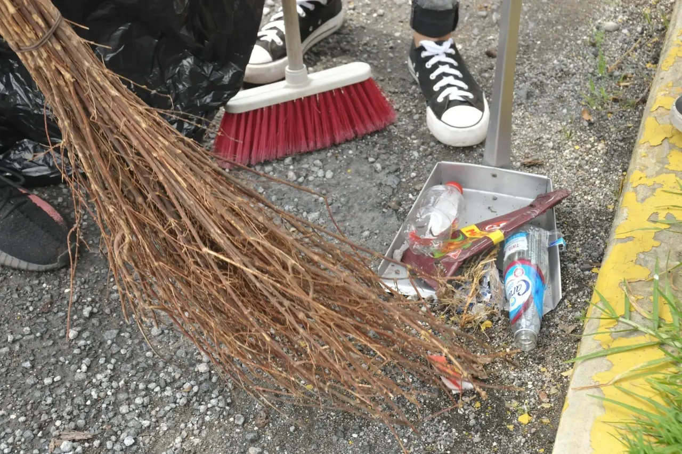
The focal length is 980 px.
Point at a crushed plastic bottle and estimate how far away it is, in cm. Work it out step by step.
Location: (526, 283)
Edges: (524, 351), (529, 225)
Apparent size = √((529 - 524)² + (351 - 225)²) = 126 px
True size ≈ 16.6 cm
Depth = focal length × true size / apparent size = 980 × 16.6 / 126 = 129.1 cm
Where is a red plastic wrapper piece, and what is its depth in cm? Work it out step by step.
Location: (477, 239)
Edges: (417, 272), (567, 190)
Apparent size = √((567 - 417)² + (272 - 190)²) = 171 px
True size ≈ 23.3 cm
Depth = focal length × true size / apparent size = 980 × 23.3 / 171 = 133.5 cm
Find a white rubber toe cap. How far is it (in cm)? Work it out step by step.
Location: (460, 126)
Edges: (426, 125), (487, 124)
Apparent size = √((487 - 426)² + (125 - 124)²) = 61 px
True size ≈ 9.5 cm
Depth = focal length × true size / apparent size = 980 × 9.5 / 61 = 152.6 cm
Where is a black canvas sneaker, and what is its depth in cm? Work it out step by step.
Location: (448, 93)
Edges: (425, 41), (472, 145)
Apparent size = √((472 - 425)² + (145 - 41)²) = 114 px
True size ≈ 18.3 cm
Depth = focal length × true size / apparent size = 980 × 18.3 / 114 = 157.3 cm
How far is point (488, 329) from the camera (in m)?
1.312
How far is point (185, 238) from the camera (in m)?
1.137
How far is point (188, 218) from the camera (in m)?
1.128
